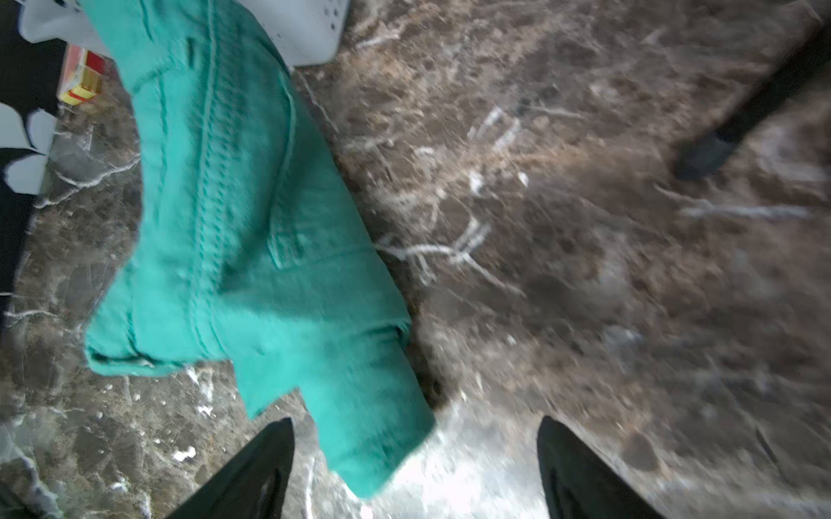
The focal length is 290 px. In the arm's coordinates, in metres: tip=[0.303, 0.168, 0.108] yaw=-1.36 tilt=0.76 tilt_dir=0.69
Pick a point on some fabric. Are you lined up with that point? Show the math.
Fabric: pixel (255, 280)
Going straight down, the gripper lands at: (474, 382)
Gap right in the image ≈ -0.092 m
Gap up in the image ≈ 0.052 m
Image right, in the arm's axes = (cos(yaw), sin(yaw)) = (cos(-1.36), sin(-1.36)) = (0.209, -0.978)
Image up, in the arm's axes = (-sin(yaw), cos(yaw)) = (0.978, 0.209)
Move = gap right * image right + gap up * image up = -0.092 * (0.209, -0.978) + 0.052 * (0.978, 0.209) = (0.032, 0.101) m
Goal = tip + move = (0.303, 0.168) + (0.032, 0.101) = (0.335, 0.269) m
Length of the move = sqrt(0.032^2 + 0.101^2) = 0.106 m
Lined up (within 0.02 m)? 0.106 >= 0.02, so no
